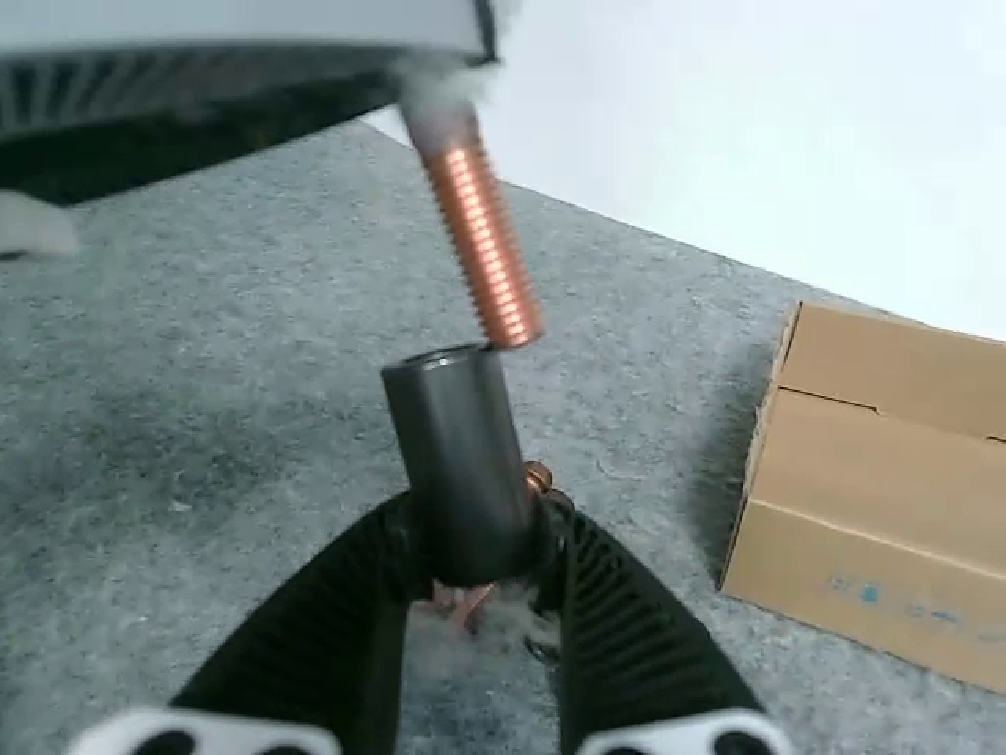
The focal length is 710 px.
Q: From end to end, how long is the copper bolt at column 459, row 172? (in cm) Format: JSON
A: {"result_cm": 3.1}
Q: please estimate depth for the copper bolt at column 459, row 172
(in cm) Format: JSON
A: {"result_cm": 9.9}
